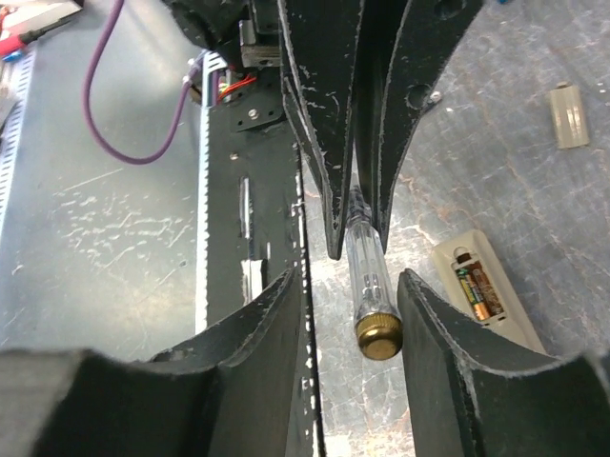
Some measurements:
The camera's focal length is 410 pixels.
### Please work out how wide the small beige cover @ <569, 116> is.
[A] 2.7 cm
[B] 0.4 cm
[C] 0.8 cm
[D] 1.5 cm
A

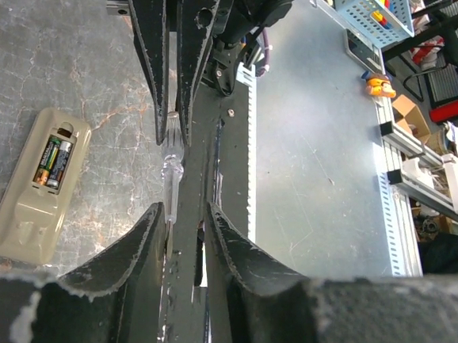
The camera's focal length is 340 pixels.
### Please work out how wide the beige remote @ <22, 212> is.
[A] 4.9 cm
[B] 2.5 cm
A

